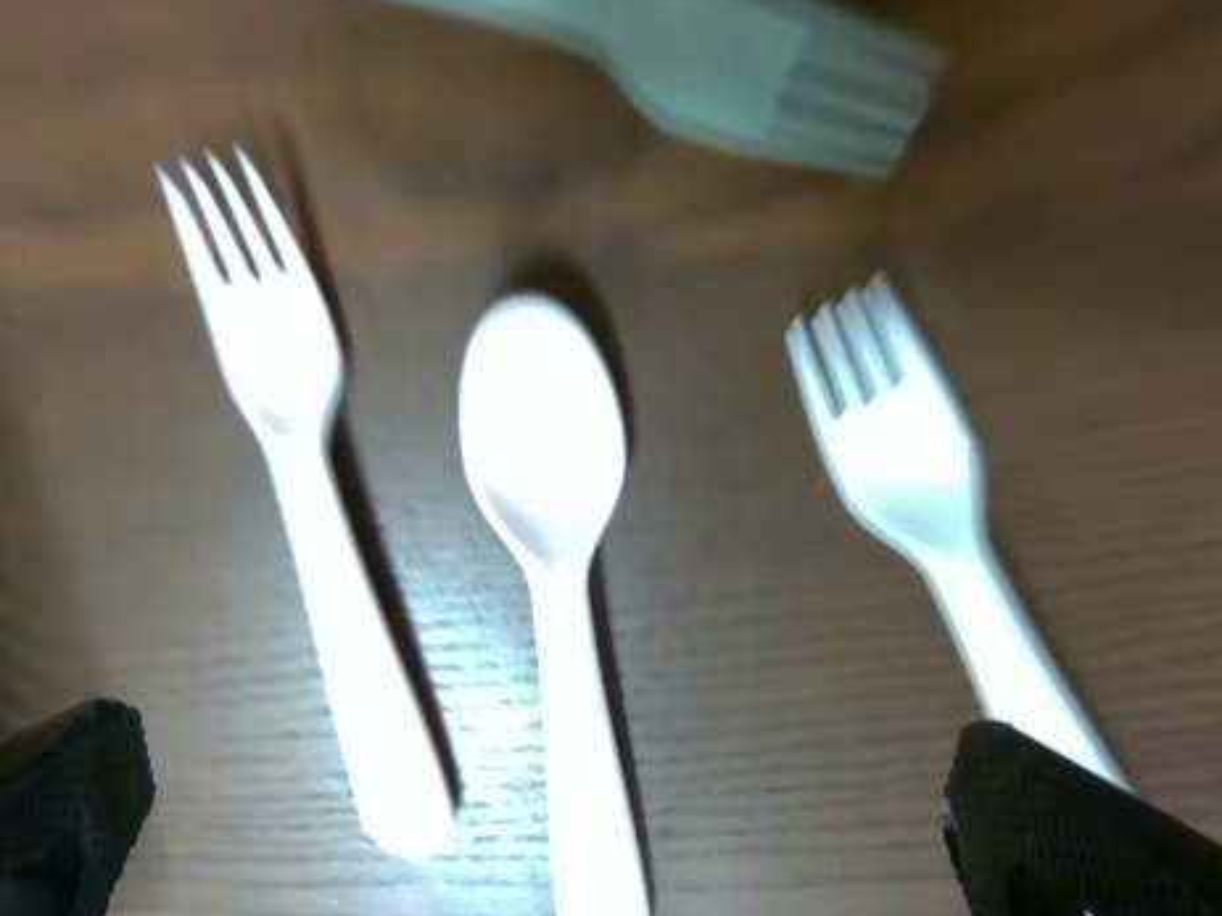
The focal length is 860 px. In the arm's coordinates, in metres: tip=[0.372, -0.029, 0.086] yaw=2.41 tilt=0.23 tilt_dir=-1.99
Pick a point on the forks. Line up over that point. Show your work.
Forks: pixel (312, 531)
Where the gripper would land: (574, 534)
Error right in the picture ≈ -0.058 m
Error up in the picture ≈ -0.001 m
Picture right, in the arm's axes = (cos(yaw), sin(yaw)) = (cos(2.41), sin(2.41)) = (-0.744, 0.668)
Picture up, in the arm's axes = (-sin(yaw), cos(yaw)) = (-0.668, -0.744)
Move = error right · picture right + error up · picture up = -0.058 · (-0.744, 0.668) + (-0.001) · (-0.668, -0.744) = (0.044, -0.038) m
Target = tip + move = (0.372, -0.029) + (0.044, -0.038) = (0.416, -0.067) m
Length of the move = √(0.044² + (-0.038)²) = 0.058 m
Already lined up (within 0.02 m)? 0.058 ≥ 0.02, so no
